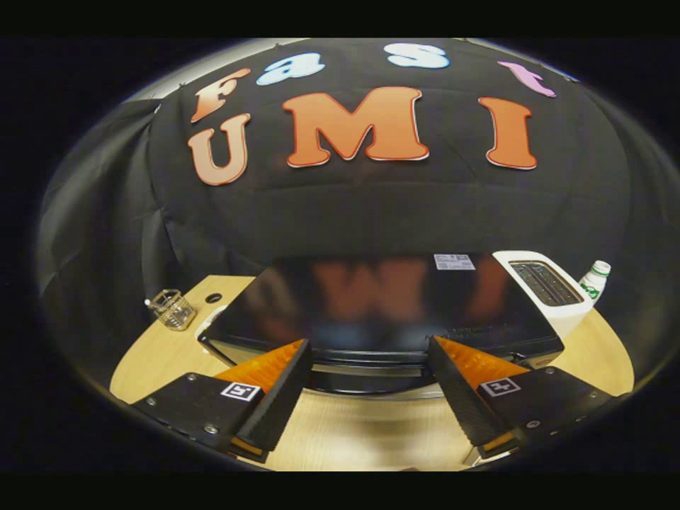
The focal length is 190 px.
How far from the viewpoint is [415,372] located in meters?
0.121

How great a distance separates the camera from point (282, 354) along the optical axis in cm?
11.3

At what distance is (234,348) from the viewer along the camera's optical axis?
0.153 meters

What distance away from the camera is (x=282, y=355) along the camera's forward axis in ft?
0.364

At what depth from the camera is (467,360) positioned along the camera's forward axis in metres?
0.079

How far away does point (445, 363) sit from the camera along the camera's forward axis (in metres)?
0.091

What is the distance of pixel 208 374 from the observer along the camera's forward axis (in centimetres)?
25.1

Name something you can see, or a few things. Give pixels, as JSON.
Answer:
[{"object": "horizontal silvery door handle", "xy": [366, 369]}, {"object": "glossy black box-shaped toaster oven", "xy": [377, 304]}, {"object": "white two-slot toaster", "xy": [547, 287]}, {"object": "green label", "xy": [593, 279]}, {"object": "small clear glass jar", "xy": [172, 309]}]

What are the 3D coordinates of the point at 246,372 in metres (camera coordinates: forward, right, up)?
(0.081, -0.058, -0.069)

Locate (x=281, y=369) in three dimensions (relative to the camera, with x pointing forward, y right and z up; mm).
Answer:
(93, -37, -69)

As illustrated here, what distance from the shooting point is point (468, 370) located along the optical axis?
0.069 meters

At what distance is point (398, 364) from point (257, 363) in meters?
0.107
